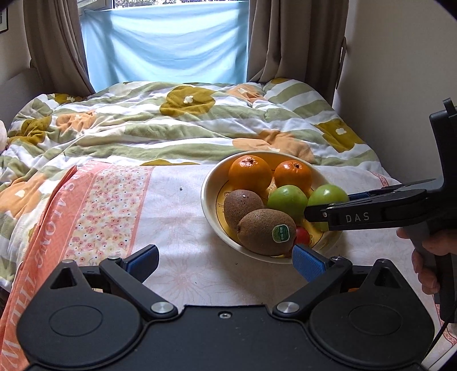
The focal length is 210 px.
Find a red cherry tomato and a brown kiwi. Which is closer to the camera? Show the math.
Red cherry tomato: pixel (302, 237), depth ≈ 23.9 cm
Brown kiwi: pixel (267, 232), depth ≈ 20.6 cm
Depths: 20.6 < 23.9
Closer to the camera: brown kiwi
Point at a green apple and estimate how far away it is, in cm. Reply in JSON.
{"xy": [289, 200], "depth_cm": 25.3}
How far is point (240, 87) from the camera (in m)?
1.058
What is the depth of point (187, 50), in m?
1.170
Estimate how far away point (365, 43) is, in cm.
76.2
